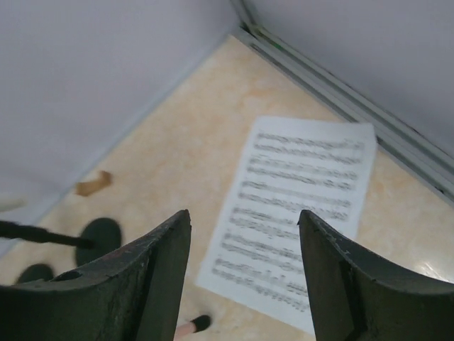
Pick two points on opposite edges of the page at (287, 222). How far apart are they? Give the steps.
Physical span ≈ 29.3 cm
Edges: (256, 309), (325, 122)
Span in pixels = √((325 − 256)² + (309 − 122)²) = 199 px
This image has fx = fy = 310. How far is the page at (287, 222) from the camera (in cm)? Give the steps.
Distance = focal length × physical span / span in pixels = 310 × 29.3 / 199 = 45.6 cm
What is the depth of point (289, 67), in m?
0.56
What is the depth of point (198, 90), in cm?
63.0
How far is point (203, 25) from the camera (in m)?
0.63
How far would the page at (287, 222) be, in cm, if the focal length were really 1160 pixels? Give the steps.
Distance = focal length × physical span / span in pixels = 1160 × 29.3 / 199 = 170.8 cm
